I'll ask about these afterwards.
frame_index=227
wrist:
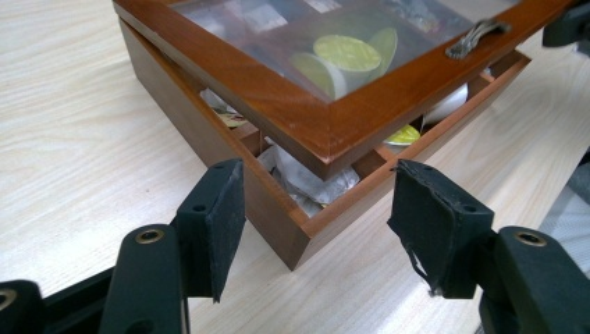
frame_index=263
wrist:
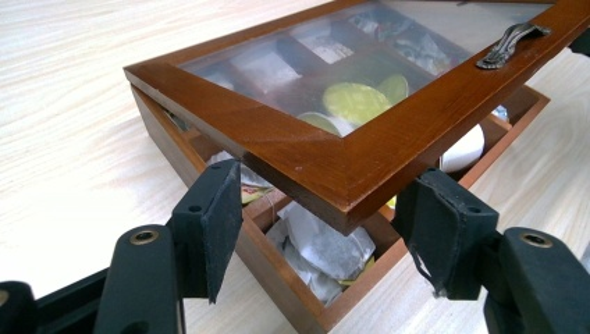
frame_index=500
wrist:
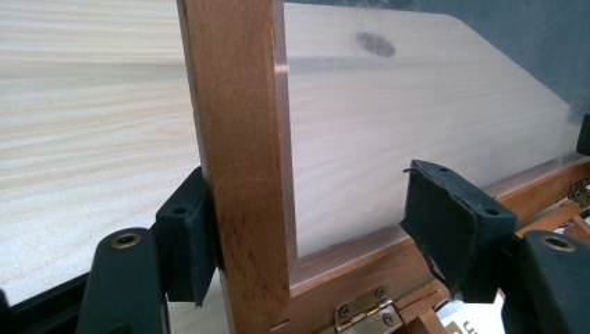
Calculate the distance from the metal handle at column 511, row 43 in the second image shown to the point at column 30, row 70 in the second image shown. The distance is about 14.4 inches.
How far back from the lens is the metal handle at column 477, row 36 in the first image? Close to 6.6 inches.
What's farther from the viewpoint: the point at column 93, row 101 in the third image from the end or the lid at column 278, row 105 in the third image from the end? The point at column 93, row 101 in the third image from the end is deeper.
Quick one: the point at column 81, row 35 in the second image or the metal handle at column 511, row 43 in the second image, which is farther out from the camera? The point at column 81, row 35 in the second image is deeper.
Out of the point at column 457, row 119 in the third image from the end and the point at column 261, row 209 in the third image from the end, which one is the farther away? The point at column 457, row 119 in the third image from the end is the farther one.
